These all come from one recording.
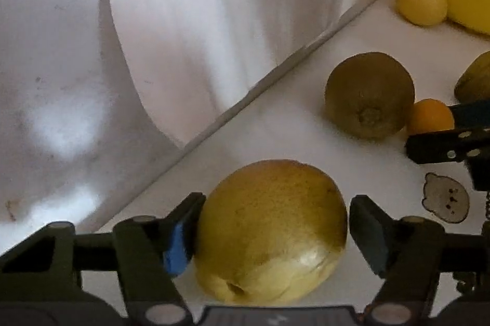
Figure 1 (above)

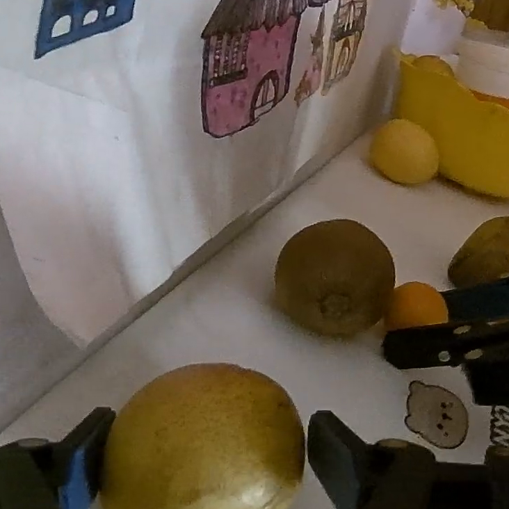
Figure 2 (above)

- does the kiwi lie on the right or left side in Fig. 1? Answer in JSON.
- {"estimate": "right"}
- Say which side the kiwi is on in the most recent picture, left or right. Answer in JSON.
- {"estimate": "right"}
